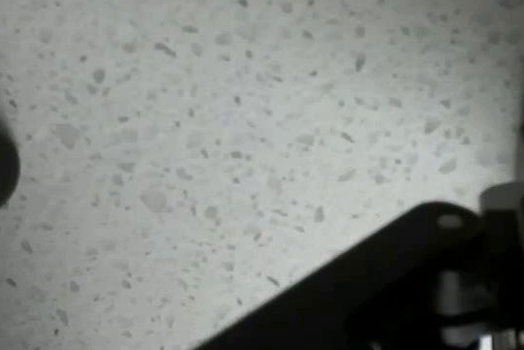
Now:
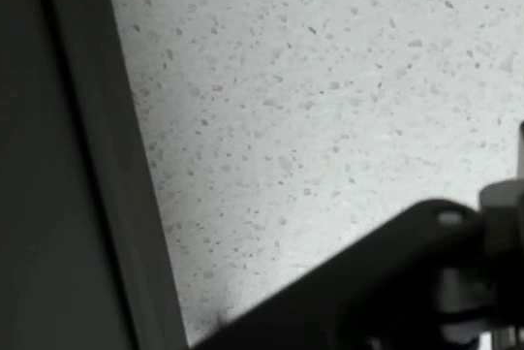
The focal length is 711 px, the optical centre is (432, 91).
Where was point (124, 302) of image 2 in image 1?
out of view
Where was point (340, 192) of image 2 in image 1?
out of view
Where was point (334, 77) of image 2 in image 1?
hidden
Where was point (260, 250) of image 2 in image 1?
out of view
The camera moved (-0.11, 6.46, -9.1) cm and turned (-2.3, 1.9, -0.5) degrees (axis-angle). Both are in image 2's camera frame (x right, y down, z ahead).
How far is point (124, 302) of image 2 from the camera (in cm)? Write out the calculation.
Match in image 1: out of view, so can't triangulate
Estimated depth: about 21.7 cm
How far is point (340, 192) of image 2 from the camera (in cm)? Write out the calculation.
Match in image 1: out of view, so can't triangulate
Estimated depth: about 30.4 cm
